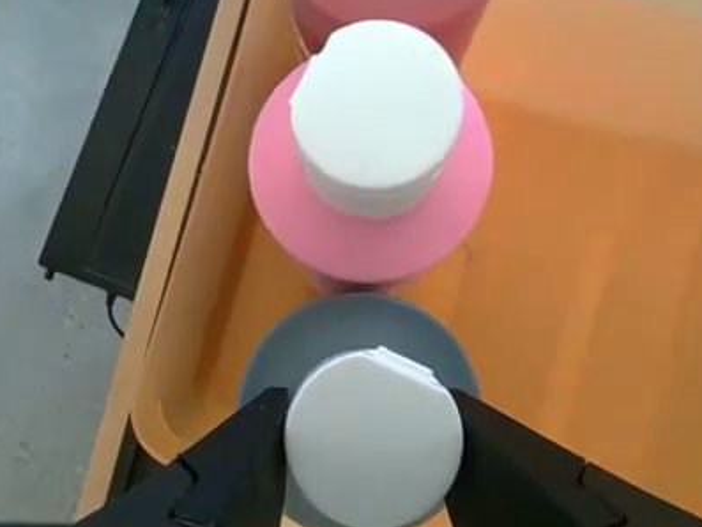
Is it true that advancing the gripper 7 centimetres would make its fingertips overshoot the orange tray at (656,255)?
No
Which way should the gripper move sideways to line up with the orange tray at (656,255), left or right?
Right
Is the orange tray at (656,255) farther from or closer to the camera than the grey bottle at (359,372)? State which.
Farther
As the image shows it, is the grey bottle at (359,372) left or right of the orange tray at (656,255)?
Left
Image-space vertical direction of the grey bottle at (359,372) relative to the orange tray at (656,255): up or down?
Down
